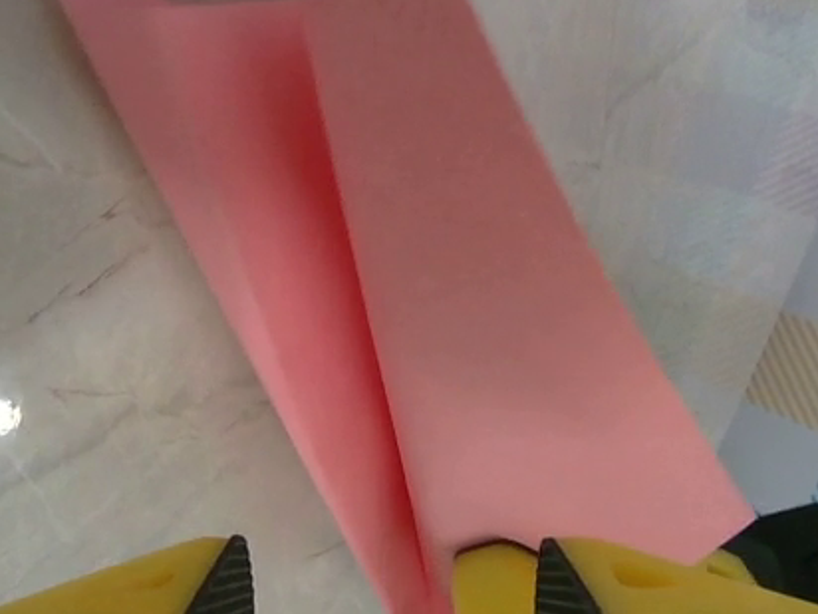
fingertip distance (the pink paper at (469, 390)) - 4 cm
